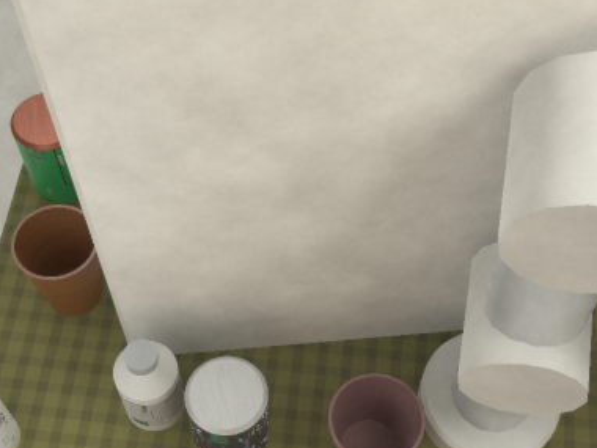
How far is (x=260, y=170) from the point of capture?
71.4cm

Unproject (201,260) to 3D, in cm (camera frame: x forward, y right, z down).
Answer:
(82.2, -8.2, 3.1)

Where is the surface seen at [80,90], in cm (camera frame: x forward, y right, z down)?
(61.6, -13.7, -8.4)

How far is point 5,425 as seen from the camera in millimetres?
890

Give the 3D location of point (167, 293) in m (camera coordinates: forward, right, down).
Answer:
(0.868, -0.118, 0.062)

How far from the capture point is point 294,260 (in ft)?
2.750

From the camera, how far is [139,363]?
2.789 ft

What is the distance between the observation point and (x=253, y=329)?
0.953 metres

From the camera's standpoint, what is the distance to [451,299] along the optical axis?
940 mm

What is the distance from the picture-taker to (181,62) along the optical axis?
60.3cm

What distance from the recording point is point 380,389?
35.55 inches

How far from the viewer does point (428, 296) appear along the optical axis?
928mm
